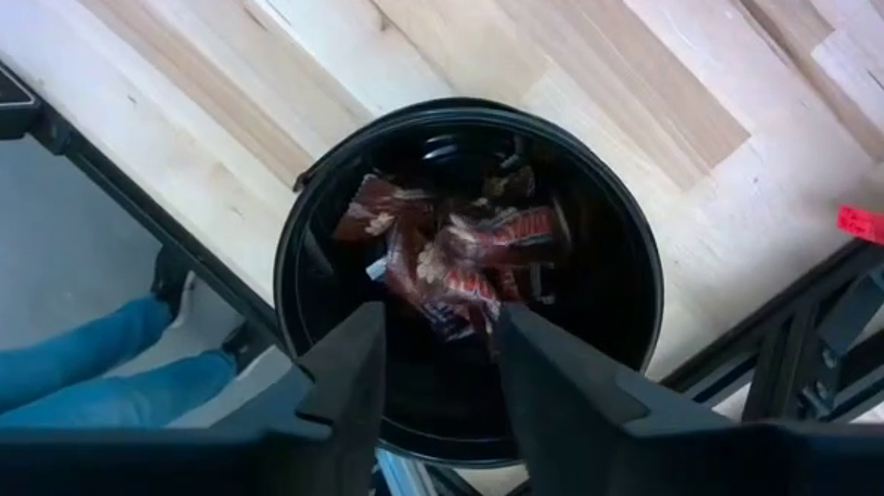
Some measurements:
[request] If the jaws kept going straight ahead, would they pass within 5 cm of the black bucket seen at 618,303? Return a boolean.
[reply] False
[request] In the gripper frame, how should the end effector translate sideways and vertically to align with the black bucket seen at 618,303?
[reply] Right by 8.1 cm and down by 4.1 cm
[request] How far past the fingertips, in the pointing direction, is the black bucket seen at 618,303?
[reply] 9.4 cm
